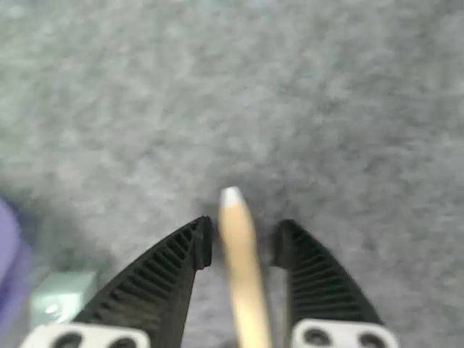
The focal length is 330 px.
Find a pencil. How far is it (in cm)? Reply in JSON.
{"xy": [243, 283], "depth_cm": 12.0}
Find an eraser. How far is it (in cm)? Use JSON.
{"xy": [66, 297], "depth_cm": 10.4}
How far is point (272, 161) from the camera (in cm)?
12.1
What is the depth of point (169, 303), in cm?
8.5
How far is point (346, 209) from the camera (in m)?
0.125
